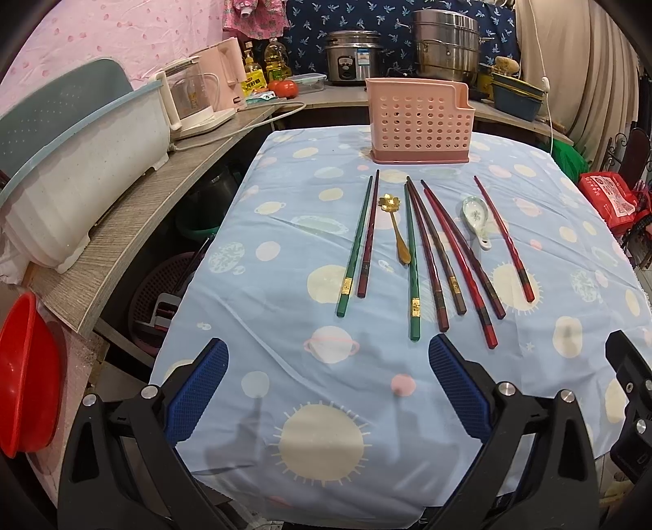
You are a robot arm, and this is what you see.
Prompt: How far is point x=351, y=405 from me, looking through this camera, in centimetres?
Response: 16.6 centimetres

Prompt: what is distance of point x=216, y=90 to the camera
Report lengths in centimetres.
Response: 54.6 centimetres

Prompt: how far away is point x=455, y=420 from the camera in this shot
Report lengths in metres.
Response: 0.143 metres

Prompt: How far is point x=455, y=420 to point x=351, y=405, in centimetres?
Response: 8.2 centimetres

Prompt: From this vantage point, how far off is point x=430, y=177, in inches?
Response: 14.0 inches

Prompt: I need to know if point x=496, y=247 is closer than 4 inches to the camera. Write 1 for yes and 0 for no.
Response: 0

